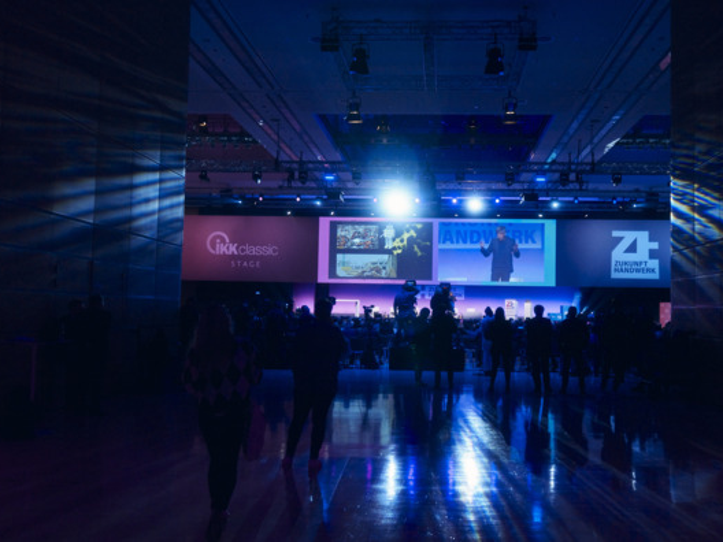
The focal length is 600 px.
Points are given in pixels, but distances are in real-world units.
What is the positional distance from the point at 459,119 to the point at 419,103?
2.61m

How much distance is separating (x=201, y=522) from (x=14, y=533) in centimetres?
105

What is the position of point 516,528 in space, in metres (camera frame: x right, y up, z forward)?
(0.97, -1.61, 3.65)

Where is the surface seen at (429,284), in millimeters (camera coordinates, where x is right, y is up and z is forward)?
(2296, -437, 19977)

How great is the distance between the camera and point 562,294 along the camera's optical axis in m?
21.0

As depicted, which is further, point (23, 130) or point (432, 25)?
point (432, 25)

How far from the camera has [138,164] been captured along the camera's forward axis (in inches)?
380

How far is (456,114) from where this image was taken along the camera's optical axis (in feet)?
44.2

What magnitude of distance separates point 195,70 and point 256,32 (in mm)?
2132

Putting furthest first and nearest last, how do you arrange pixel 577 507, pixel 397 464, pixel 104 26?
pixel 104 26 > pixel 397 464 > pixel 577 507

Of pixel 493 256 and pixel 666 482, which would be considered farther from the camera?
pixel 493 256

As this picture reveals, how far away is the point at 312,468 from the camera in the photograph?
16.6ft

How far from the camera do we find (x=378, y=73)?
1127cm

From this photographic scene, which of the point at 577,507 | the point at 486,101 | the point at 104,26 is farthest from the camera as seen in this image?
the point at 486,101

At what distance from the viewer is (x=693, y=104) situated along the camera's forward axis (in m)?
9.03

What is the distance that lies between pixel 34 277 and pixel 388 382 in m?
6.74

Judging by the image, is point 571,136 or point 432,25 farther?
point 571,136

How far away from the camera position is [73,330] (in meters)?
7.68

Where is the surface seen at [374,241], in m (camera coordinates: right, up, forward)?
(0.46, 0.99, 20.01)

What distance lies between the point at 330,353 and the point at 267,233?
16201mm

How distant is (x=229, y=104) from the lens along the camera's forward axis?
1277 cm

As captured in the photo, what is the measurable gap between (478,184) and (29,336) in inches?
552

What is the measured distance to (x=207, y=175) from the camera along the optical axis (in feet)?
58.8
